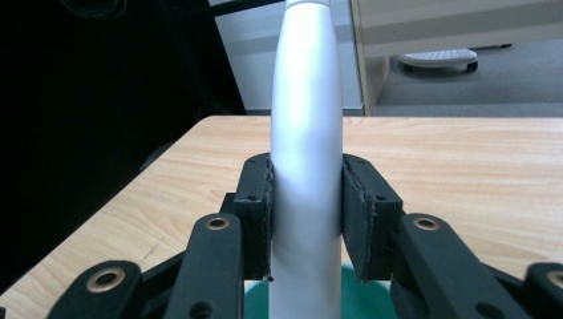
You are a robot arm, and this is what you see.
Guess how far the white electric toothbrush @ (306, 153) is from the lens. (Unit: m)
approx. 0.088 metres
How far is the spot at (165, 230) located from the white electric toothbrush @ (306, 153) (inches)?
approx. 11.8 inches
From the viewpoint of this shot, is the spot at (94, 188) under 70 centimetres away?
no
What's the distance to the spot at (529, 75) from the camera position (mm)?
approx. 1355 millimetres
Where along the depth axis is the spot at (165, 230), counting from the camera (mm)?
approx. 337 millimetres
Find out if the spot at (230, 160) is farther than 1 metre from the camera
no
